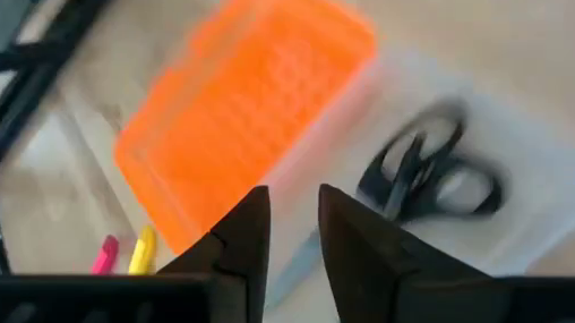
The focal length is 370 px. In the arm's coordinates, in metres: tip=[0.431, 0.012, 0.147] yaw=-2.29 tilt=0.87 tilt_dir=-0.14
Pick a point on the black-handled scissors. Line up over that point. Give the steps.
Black-handled scissors: pixel (405, 192)
Where the gripper would land: (404, 233)
Offset right in the picture ~ 0.006 m
Offset up in the picture ~ 0.024 m
Picture right, in the arm's axes = (cos(yaw), sin(yaw)) = (cos(-2.29), sin(-2.29)) = (-0.659, -0.752)
Picture up, in the arm's axes = (-sin(yaw), cos(yaw)) = (0.752, -0.659)
Move = offset right * picture right + offset up * picture up = 0.006 * (-0.659, -0.752) + 0.024 * (0.752, -0.659) = (0.014, -0.020) m
Target = tip + move = (0.431, 0.012) + (0.014, -0.020) = (0.445, -0.008) m
Distance to move = sqrt(0.014**2 + (-0.020)**2) = 0.024 m
Lined up before the move (within 0.02 m)? 0.024 >= 0.02, so no
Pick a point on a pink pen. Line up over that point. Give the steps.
Pink pen: pixel (103, 265)
Where the gripper would land: (404, 233)
Offset right in the picture ~ -0.272 m
Offset up in the picture ~ -0.022 m
Picture right, in the arm's axes = (cos(yaw), sin(yaw)) = (cos(-2.29), sin(-2.29)) = (-0.659, -0.752)
Picture up, in the arm's axes = (-sin(yaw), cos(yaw)) = (0.752, -0.659)
Move = offset right * picture right + offset up * picture up = -0.272 * (-0.659, -0.752) + (-0.022) * (0.752, -0.659) = (0.163, 0.219) m
Target = tip + move = (0.431, 0.012) + (0.163, 0.219) = (0.594, 0.231) m
Distance to move = sqrt(0.163**2 + 0.219**2) = 0.273 m
Lined up before the move (within 0.02 m)? 0.273 >= 0.02, so no
